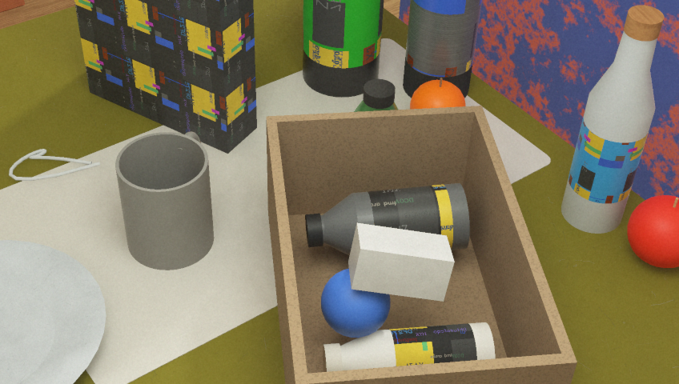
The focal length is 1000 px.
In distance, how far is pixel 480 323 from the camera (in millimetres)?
832

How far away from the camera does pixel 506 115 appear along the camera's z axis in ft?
3.667

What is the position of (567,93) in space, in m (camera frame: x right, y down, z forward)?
(0.315, -0.137, 1.388)

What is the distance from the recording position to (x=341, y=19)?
1.063 metres

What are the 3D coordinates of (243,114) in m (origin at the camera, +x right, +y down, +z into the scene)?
(-0.100, -0.082, 1.048)

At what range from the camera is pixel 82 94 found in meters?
1.122

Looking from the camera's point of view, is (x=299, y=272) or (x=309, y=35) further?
(x=309, y=35)

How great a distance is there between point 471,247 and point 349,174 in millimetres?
136

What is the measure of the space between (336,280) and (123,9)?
39.0cm

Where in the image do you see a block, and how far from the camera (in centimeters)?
(400, 262), 77.3 centimeters

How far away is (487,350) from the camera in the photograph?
81.2 cm

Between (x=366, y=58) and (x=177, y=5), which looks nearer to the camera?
(x=177, y=5)

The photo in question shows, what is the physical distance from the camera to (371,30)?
1.087 m

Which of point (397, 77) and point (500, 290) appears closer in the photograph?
point (500, 290)

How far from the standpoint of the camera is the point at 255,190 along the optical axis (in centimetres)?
101.1

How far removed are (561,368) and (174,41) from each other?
0.508 meters

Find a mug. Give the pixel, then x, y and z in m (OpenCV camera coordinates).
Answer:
[166,214], at (-0.152, 0.019, 0.879)

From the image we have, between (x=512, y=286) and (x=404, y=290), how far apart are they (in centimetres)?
10.2

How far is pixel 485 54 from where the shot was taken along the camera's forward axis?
150.4 centimetres
